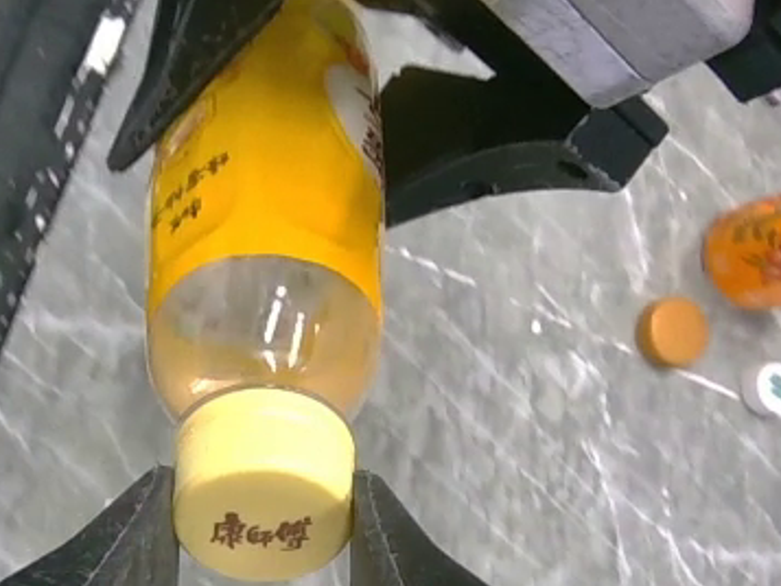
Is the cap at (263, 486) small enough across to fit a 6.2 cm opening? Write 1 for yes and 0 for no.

1

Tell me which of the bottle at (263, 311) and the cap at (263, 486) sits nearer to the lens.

cap

